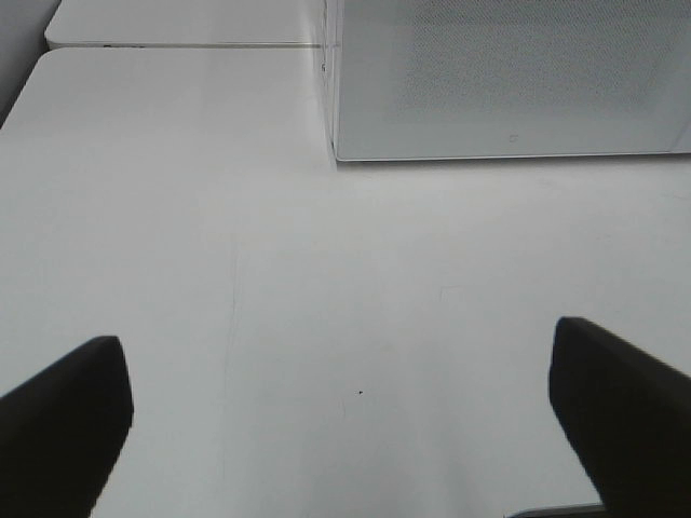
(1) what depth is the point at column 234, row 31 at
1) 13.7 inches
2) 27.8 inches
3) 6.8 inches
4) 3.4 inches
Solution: 2
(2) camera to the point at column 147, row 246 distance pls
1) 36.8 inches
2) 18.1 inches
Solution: 2
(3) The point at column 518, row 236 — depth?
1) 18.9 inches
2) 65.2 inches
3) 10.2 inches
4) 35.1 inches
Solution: 1
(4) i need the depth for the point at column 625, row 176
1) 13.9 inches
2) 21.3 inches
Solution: 2
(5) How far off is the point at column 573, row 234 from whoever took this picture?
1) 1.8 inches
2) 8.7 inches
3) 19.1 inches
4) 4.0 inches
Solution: 3
